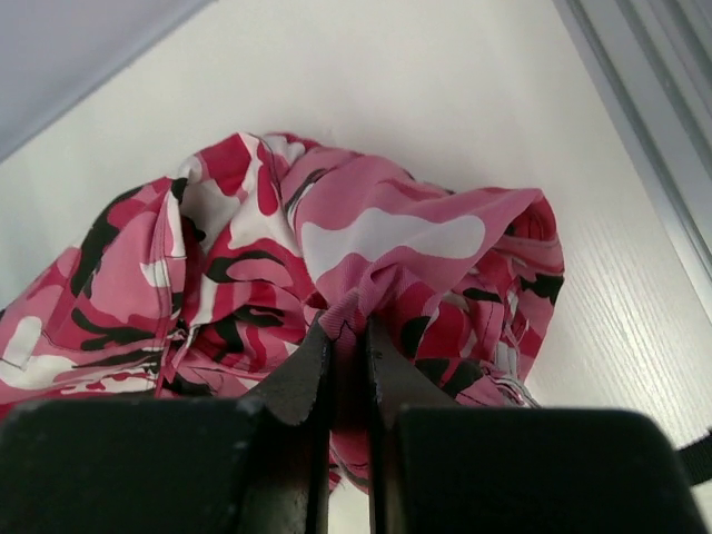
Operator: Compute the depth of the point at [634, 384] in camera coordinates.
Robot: 31.9 cm
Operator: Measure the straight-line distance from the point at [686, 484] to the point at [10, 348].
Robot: 44.5 cm
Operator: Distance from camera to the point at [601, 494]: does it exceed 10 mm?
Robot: yes
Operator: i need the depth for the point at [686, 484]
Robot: 3.0 cm
